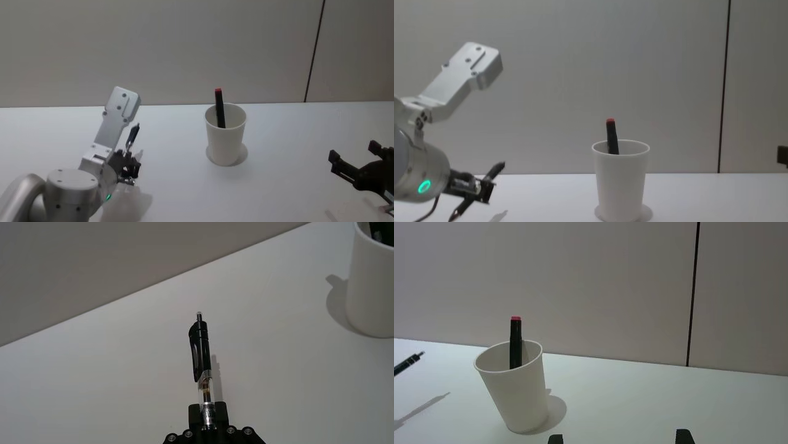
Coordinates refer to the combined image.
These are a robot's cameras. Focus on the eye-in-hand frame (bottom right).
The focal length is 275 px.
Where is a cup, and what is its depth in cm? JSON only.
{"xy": [517, 391], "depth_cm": 35.1}
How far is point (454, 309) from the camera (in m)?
0.61
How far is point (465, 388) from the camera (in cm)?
50.6
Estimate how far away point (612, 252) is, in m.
0.46
